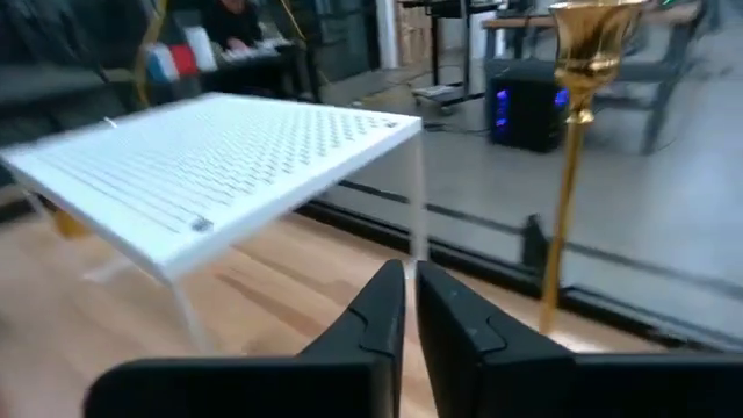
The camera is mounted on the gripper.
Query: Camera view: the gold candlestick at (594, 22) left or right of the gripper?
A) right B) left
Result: A
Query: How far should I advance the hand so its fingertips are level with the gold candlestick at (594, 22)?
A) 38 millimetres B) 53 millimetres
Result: B
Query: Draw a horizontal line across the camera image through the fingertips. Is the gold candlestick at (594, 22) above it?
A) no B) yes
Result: B
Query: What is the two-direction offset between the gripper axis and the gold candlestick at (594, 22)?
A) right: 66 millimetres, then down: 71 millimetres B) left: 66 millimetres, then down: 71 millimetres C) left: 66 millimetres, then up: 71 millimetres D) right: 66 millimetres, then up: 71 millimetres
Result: D
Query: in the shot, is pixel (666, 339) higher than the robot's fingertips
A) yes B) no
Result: B
